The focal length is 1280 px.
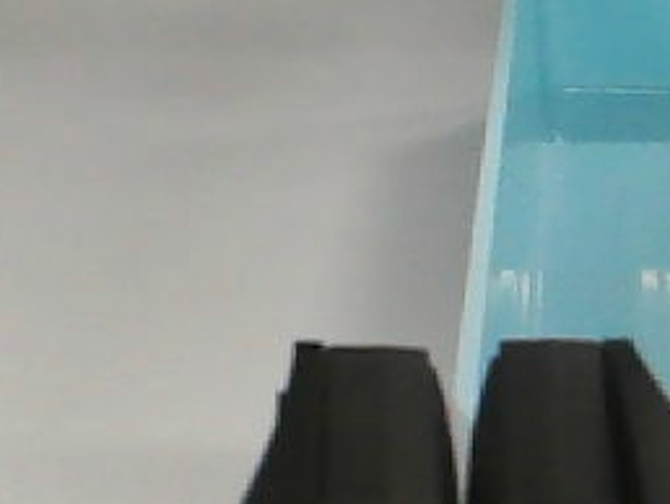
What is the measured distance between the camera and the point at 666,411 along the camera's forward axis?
0.101 meters

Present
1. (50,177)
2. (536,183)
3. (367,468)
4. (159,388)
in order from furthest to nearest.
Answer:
(50,177) → (536,183) → (159,388) → (367,468)

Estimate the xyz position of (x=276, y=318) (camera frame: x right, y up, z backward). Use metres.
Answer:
(-0.019, -0.021, -0.435)

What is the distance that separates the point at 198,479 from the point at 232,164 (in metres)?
0.162

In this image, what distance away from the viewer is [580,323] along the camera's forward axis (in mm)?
413

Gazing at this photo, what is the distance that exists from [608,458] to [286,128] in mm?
438

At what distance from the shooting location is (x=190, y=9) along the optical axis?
2.050 ft

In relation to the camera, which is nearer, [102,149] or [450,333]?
[450,333]

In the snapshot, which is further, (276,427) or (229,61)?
(229,61)

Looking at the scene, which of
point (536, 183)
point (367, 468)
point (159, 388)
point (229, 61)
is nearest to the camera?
point (367, 468)

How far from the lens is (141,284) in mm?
454

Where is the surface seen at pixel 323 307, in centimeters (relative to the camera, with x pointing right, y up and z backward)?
(-0.4, -1.8, -43.6)

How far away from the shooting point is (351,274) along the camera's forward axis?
0.449m

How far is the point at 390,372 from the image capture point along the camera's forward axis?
10.7 cm

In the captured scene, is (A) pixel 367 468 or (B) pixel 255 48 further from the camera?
(B) pixel 255 48

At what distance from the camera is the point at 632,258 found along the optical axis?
0.437m

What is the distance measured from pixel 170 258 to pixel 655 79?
211 millimetres

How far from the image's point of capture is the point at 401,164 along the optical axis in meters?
0.499

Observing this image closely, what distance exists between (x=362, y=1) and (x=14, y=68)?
0.163 metres

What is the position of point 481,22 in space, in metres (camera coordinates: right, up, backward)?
(0.068, 0.107, -0.592)

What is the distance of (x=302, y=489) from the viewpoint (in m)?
0.094

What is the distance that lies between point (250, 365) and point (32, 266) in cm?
9.9
